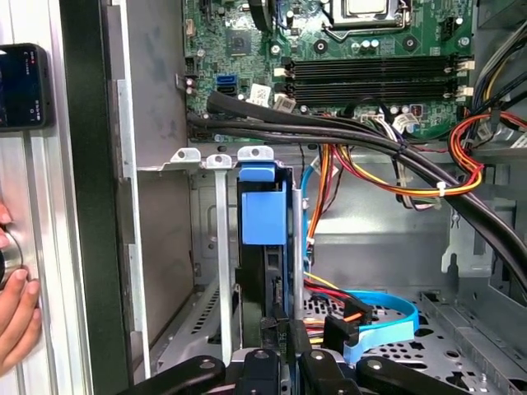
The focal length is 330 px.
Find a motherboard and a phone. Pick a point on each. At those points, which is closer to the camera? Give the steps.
Motherboard: at (333, 58), depth: about 28.2 cm
Phone: at (26, 109), depth: about 31.6 cm
Depths: 28.2 < 31.6
Closer: motherboard
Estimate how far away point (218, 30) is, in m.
0.29
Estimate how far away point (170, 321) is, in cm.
23.8
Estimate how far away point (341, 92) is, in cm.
28.0
